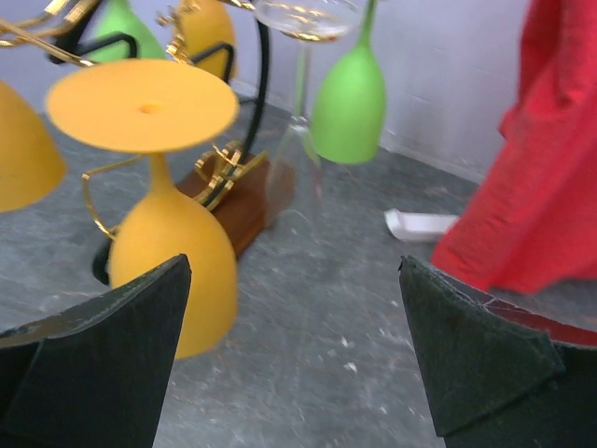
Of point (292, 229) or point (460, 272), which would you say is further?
point (292, 229)

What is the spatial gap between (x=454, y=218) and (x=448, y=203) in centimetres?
5.4

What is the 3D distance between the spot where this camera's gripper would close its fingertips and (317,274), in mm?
274

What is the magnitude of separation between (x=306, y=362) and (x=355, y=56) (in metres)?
0.299

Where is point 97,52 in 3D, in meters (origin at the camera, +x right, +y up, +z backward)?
(-0.134, 0.115, -0.240)

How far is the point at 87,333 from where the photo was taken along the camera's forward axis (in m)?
0.077

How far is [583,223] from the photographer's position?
0.329m

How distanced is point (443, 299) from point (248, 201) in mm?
385

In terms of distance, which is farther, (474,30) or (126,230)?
(474,30)

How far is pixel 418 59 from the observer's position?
1.573 ft

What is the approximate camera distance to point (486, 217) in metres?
0.323

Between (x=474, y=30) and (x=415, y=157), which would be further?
(x=415, y=157)

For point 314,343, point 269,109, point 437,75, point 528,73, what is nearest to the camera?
point 528,73

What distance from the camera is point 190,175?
499 millimetres

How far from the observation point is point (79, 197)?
0.473 metres

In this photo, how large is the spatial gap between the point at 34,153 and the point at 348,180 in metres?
0.372

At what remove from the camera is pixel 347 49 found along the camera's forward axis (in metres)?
0.521

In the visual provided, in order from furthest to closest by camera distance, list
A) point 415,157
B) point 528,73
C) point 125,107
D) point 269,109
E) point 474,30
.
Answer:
point 269,109
point 415,157
point 474,30
point 528,73
point 125,107

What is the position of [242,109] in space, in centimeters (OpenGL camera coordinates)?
(-9.6, 20.0, -62.8)

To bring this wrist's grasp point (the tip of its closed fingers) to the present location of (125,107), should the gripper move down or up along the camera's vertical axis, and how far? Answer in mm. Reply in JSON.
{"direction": "up", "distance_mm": 65}

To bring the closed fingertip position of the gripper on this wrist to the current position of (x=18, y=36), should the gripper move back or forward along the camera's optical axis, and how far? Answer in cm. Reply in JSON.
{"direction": "forward", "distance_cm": 3.7}

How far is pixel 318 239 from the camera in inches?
17.89

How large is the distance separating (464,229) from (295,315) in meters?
0.191

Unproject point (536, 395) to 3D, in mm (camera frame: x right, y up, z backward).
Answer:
(43, -31, -65)

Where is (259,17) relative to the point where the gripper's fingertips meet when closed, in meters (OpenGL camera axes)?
(-0.021, 0.142, -0.068)

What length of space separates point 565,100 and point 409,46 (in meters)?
0.293

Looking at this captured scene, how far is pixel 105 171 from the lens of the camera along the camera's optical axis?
1.660 feet
